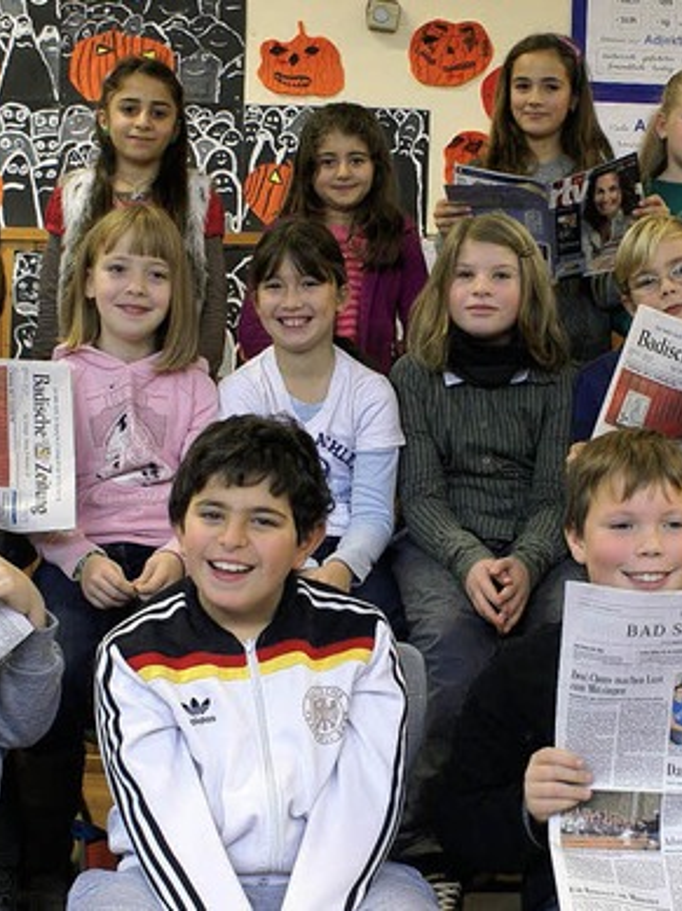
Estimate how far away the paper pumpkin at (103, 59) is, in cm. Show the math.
Edge pixels: (69, 83), (165, 44)
Physical size ≈ 32.5 cm
Size in the image = √((165 - 69)² + (83 - 44)²) = 104 px
Focal length ≈ 1410 px
Distance = focal length × physical size / size in the image = 1410 × 32.5 / 104 = 440.6 cm
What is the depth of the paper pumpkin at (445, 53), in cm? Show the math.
Edge pixels: (408, 53), (493, 53)
Physical size ≈ 27.9 cm
Size in the image = 493 - 408 = 85 px
Distance = focal length × physical size / size in the image = 1410 × 27.9 / 85 = 462.8 cm
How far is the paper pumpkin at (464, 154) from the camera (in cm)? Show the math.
Edge pixels: (484, 133), (445, 182)
Physical size ≈ 20.5 cm
Size in the image = √((484 - 445)² + (182 - 133)²) = 63 px
Distance = focal length × physical size / size in the image = 1410 × 20.5 / 63 = 458.8 cm
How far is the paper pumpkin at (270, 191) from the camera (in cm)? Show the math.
Edge pixels: (265, 162), (265, 226)
Physical size ≈ 20.2 cm
Size in the image = 226 - 162 = 64 px
Distance = focal length × physical size / size in the image = 1410 × 20.2 / 64 = 445.0 cm
